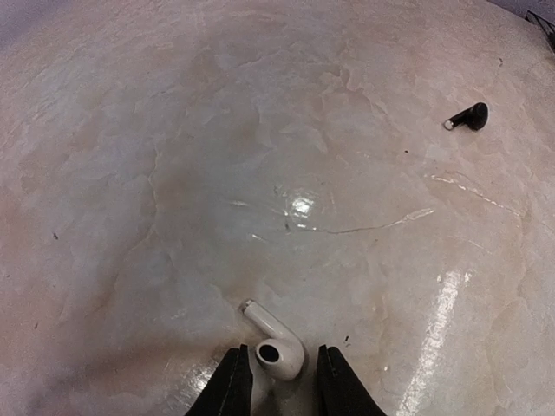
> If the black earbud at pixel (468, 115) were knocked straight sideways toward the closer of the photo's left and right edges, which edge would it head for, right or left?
right
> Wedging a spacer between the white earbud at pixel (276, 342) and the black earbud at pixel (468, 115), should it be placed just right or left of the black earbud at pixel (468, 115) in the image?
left
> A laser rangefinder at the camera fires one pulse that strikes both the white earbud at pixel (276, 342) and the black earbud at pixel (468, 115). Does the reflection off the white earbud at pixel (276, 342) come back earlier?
yes
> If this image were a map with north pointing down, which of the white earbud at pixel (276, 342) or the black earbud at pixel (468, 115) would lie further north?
the white earbud
